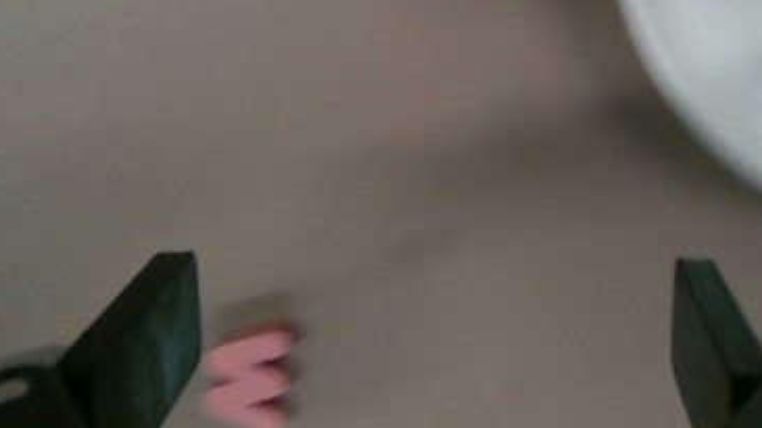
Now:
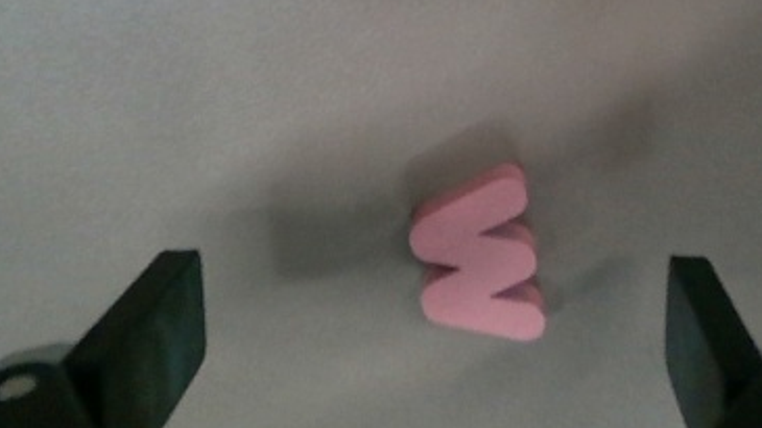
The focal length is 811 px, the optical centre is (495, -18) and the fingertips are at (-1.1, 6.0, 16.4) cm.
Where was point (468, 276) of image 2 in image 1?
[234, 390]
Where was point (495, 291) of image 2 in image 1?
[249, 403]
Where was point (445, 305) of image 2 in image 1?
[213, 407]
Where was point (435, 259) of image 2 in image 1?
[215, 375]
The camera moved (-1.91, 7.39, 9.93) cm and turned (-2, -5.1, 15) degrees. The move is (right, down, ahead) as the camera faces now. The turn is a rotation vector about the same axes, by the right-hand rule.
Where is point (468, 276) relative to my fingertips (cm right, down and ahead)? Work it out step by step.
Same point in image 1: (234, 390)
Lens distortion: small
With the camera's turn undone = (234, 390) rotated by (2, 5.1, -15) degrees = (420, 391)
Disparity in y = 391 - 276 = 115 px
Pixels from centre = 391 - (-18) = 409 px
Depth = (focal length · move down - pixels from centre · move ahead) / disparity = (811 · 7.39 - 409 · 9.93) / 115 = (5993.29 - 4061.37) / 115 = 1931.92 / 115 = 16.8 cm
Right of the camera = (x - centre x) · depth / focal length = (468 - 495) · 16.8 / 811 = -0.6 cm
Down from the camera = (y - centre y) · depth / focal length = (276 - (-18)) · 16.8 / 811 = 6.1 cm
From the fingertips = (right, down, depth) - fingertips = (-0.6, 6.1, 16.8) - (-1.1, 6.0, 16.4) = (0.5, 0.1, 0.4) cm
Would closing now pinch that exact spot? yes
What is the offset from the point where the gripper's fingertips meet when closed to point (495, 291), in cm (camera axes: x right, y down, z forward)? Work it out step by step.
Same point in image 1: (249, 403)
Lens distortion: small
With the camera's turn undone = (249, 403) rotated by (2, 5.1, -15) degrees = (437, 400)
Disparity in y = 400 - 291 = 109 px
Pixels from centre = 400 - (-18) = 418 px
Depth = (focal length · move down - pixels from centre · move ahead) / disparity = (811 · 7.39 - 418 · 9.93) / 109 = (5993.29 - 4150.74) / 109 = 1842.55 / 109 = 16.9 cm
Right of the camera = (x - centre x) · depth / focal length = (495 - 495) · 16.9 / 811 = 0.0 cm
Down from the camera = (y - centre y) · depth / focal length = (291 - (-18)) · 16.9 / 811 = 6.4 cm
From the fingertips = (right, down, depth) - fingertips = (0.0, 6.4, 16.9) - (-1.1, 6.0, 16.4) = (1.1, 0.4, 0.5) cm
Would closing now pinch that exact spot? yes
